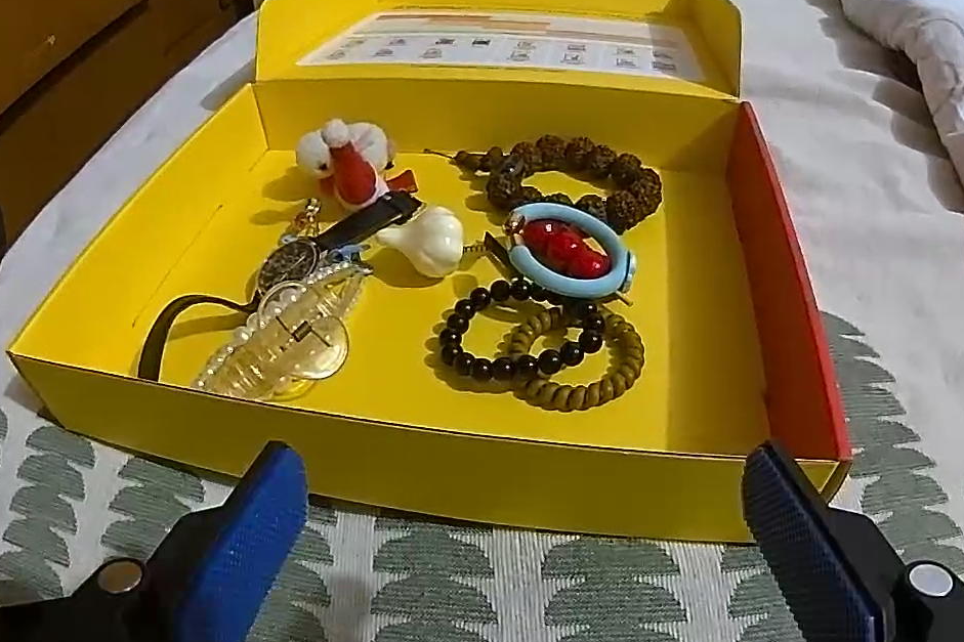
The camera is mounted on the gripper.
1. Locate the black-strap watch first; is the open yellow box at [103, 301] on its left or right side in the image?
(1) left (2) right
1
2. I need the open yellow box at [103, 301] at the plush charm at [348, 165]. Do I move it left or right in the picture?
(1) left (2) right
2
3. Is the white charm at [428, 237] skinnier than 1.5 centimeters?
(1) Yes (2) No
2
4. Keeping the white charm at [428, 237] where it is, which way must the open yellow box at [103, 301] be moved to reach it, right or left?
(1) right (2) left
1
